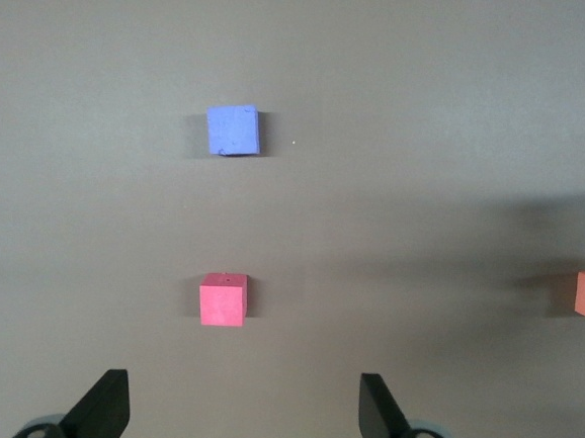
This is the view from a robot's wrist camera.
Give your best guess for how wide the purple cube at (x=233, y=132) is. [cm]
6.1
